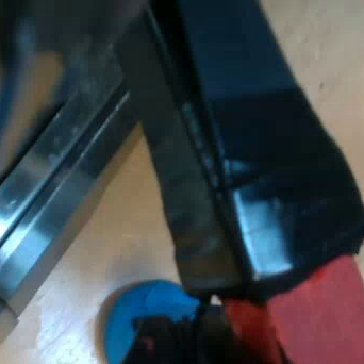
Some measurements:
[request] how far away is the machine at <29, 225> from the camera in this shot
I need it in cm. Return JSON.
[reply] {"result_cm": 22.1}
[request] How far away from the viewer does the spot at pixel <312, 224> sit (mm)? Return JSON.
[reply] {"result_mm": 107}
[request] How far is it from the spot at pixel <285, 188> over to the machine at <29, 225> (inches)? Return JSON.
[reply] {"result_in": 5.3}
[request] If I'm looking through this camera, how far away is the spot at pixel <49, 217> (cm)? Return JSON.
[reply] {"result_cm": 22.6}
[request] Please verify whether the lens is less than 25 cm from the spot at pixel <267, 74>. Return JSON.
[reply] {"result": true}
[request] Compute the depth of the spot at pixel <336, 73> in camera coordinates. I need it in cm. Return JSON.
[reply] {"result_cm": 35.9}
